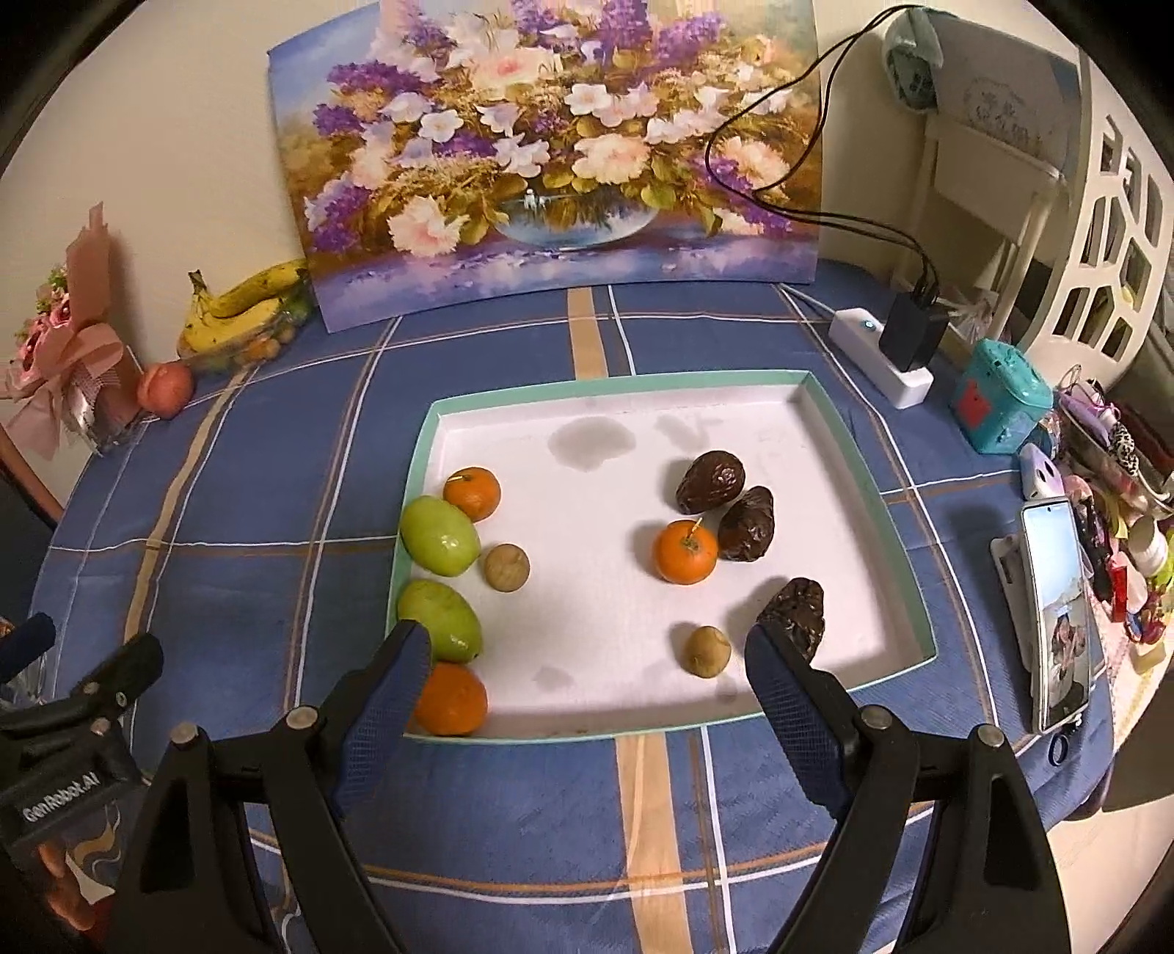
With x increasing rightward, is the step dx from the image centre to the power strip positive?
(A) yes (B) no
A
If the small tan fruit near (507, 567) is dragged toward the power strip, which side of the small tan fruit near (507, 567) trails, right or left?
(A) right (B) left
B
